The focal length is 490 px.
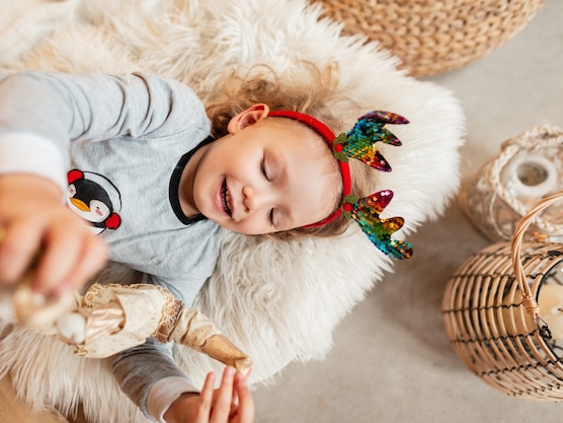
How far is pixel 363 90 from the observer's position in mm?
1014

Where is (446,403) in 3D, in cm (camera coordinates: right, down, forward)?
(40, 47, 120)

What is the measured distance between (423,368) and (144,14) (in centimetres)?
105

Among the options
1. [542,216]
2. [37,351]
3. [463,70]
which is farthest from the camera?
[463,70]

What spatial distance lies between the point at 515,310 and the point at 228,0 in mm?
850

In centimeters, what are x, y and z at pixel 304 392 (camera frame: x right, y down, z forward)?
(5, 44, 119)

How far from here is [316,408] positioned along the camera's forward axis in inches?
46.5

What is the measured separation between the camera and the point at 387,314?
124cm

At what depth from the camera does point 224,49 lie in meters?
1.02

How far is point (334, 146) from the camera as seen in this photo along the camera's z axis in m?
0.84

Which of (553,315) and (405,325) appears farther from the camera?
(405,325)

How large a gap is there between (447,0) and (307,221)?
2.05 feet

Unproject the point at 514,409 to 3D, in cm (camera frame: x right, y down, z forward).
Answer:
(56, 48, 120)

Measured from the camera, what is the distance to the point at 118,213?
868 millimetres

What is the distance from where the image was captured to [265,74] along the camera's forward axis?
1.02m

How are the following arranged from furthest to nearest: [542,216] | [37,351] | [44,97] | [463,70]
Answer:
[463,70], [542,216], [37,351], [44,97]

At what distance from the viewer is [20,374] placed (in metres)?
0.89

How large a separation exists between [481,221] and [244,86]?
0.69m

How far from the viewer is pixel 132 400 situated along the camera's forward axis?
0.84 metres

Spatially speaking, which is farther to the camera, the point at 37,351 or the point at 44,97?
the point at 37,351

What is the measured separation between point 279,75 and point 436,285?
67 centimetres

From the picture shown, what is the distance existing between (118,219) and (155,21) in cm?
45

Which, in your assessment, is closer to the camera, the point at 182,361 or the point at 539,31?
the point at 182,361
